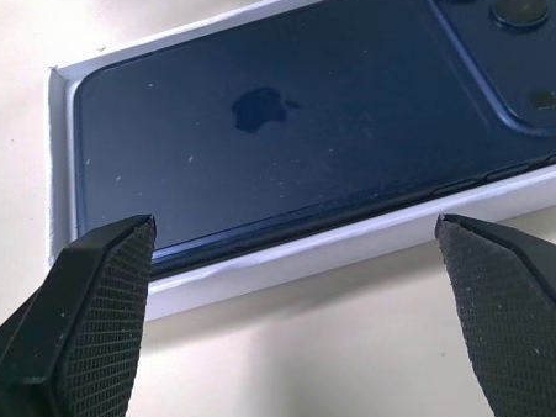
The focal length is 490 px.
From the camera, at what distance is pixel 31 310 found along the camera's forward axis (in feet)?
0.21

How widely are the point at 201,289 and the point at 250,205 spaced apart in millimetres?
26

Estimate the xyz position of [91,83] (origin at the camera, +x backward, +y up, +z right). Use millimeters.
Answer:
(-165, 44, -65)

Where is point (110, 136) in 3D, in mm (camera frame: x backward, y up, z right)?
(-149, 22, -52)

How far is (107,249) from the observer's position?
76 mm

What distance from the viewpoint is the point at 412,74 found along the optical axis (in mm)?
146

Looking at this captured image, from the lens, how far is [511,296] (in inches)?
2.99

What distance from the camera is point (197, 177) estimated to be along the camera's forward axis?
133 millimetres

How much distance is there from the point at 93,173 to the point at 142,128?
2.0 centimetres

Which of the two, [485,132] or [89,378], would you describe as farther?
[485,132]

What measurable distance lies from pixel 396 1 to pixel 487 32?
0.03 meters

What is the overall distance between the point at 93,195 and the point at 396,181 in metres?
0.09

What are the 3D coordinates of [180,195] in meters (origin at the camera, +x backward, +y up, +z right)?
(-0.131, 0.004, -0.027)

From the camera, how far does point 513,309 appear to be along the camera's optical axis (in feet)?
0.25

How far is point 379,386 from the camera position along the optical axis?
0.403ft

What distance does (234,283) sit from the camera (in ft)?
0.43

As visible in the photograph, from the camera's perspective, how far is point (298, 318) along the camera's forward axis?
13.5 cm

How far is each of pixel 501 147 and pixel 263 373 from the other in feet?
0.29

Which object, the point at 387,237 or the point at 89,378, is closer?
the point at 89,378

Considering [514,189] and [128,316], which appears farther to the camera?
[514,189]

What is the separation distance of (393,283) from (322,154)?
40 mm
